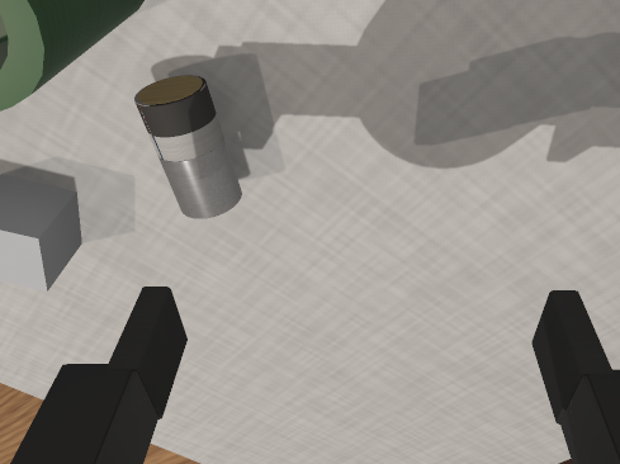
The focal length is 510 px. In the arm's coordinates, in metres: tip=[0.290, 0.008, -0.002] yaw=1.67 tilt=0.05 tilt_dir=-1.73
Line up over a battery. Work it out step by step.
Battery: pixel (190, 145)
Where the gripper would land: (369, 171)
Offset right in the image ≈ -0.065 m
Offset up in the image ≈ 0.026 m
Image right, in the arm's axes = (cos(yaw), sin(yaw)) = (cos(1.67), sin(1.67)) = (-0.099, 0.995)
Image up, in the arm's axes = (-sin(yaw), cos(yaw)) = (-0.995, -0.099)
Move = offset right × image right + offset up × image up = -0.065 × (-0.099, 0.995) + 0.026 × (-0.995, -0.099) = (-0.019, -0.067) m
Goal = tip + move = (0.290, 0.008) + (-0.019, -0.067) = (0.271, -0.059) m
Distance to move = √((-0.019)² + (-0.067)²) = 0.070 m
Already lined up (within 0.02 m)? 0.070 ≥ 0.02, so no
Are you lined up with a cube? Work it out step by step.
Cube: pixel (36, 232)
Where the gripper would land: (369, 171)
Offset right in the image ≈ -0.136 m
Offset up in the image ≈ -0.016 m
Image right, in the arm's axes = (cos(yaw), sin(yaw)) = (cos(1.67), sin(1.67)) = (-0.099, 0.995)
Image up, in the arm's axes = (-sin(yaw), cos(yaw)) = (-0.995, -0.099)
Move = offset right × image right + offset up × image up = -0.136 × (-0.099, 0.995) + (-0.016) × (-0.995, -0.099) = (0.029, -0.134) m
Goal = tip + move = (0.290, 0.008) + (0.029, -0.134) = (0.319, -0.126) m
Distance to move = √(0.029² + (-0.134)²) = 0.137 m
Lined up (within 0.02 m)? 0.137 ≥ 0.02, so no
